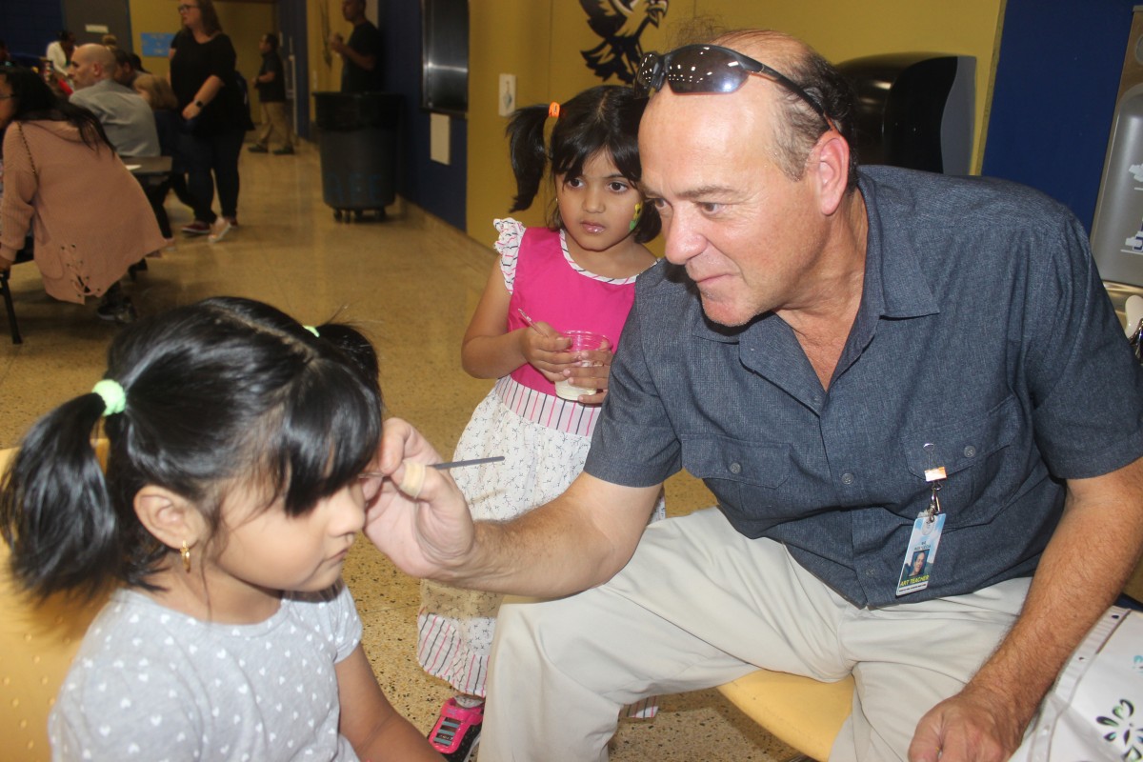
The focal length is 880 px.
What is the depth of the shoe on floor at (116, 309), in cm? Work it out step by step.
Endpoints: (96, 311), (136, 311)
Actual span ≈ 21.3 cm
Span in pixels = 136 − 96 = 40 px
Depth = focal length × actual span ÷ span in pixels = 880 × 21.3 ÷ 40 = 468.6 cm
